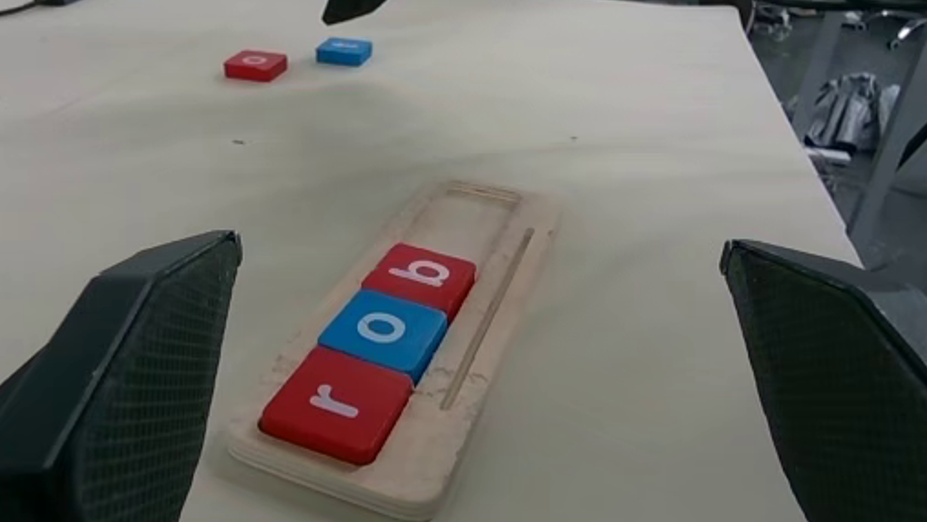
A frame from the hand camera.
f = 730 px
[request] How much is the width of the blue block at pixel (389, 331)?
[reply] roughly 36 mm
